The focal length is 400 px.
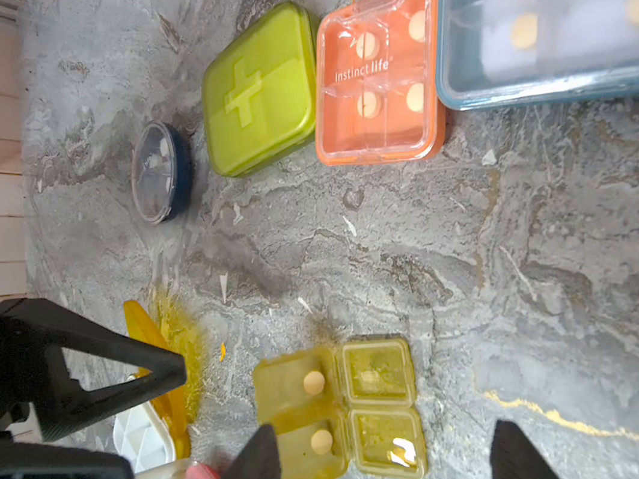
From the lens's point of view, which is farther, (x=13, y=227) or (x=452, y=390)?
(x=13, y=227)

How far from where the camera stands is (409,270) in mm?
186

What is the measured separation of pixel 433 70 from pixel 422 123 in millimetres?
20

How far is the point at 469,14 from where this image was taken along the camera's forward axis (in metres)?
0.138

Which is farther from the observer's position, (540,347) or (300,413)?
(300,413)

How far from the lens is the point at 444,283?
17.2 centimetres

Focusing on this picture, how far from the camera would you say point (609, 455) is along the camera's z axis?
0.414 ft

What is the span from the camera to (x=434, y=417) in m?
0.178

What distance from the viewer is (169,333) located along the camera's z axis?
0.366m

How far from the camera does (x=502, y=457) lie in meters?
0.085

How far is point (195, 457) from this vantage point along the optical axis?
33.7 cm

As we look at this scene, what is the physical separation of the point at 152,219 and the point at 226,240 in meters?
0.077

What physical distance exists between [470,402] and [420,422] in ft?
0.094

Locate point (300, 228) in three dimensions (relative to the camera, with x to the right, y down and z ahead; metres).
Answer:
(-0.009, -0.006, 0.242)

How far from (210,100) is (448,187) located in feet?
0.553

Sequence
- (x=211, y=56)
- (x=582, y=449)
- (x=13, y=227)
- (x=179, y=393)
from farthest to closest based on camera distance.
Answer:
(x=13, y=227) > (x=179, y=393) > (x=211, y=56) > (x=582, y=449)

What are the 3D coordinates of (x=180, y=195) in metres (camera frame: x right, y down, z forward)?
(-0.100, -0.031, 0.323)
